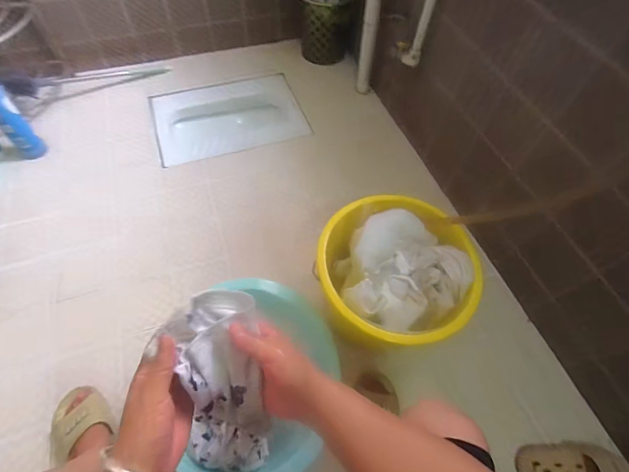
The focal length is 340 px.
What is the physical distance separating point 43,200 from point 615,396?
1.611m

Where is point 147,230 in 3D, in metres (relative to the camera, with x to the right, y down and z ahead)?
(-0.510, -0.016, 1.047)

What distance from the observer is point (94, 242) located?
3.292ft

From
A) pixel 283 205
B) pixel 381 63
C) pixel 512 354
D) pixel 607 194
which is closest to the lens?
pixel 607 194

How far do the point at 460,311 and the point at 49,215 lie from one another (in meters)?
1.189

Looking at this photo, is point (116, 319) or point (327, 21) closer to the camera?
point (116, 319)

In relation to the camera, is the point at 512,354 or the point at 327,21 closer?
the point at 512,354

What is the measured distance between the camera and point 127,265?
0.967 metres

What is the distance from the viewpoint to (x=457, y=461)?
301 mm

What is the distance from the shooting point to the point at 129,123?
127.2cm

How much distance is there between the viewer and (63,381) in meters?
0.818

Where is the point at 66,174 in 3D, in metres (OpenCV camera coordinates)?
(-0.808, -0.200, 1.118)

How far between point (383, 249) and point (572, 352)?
55.9cm

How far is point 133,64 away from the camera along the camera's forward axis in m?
1.418

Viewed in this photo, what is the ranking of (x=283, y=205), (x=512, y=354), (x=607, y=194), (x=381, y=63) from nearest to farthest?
(x=607, y=194) < (x=512, y=354) < (x=283, y=205) < (x=381, y=63)

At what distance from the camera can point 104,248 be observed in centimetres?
99.1

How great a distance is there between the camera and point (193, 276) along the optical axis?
3.130 feet

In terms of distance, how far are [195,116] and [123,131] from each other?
271 mm

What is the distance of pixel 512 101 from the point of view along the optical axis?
81.8cm

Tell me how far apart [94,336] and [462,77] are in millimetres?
1207

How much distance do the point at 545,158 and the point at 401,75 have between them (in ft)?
2.060

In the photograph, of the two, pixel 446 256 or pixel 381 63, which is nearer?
pixel 446 256

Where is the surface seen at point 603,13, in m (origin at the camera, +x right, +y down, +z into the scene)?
(0.494, -0.381, 0.585)
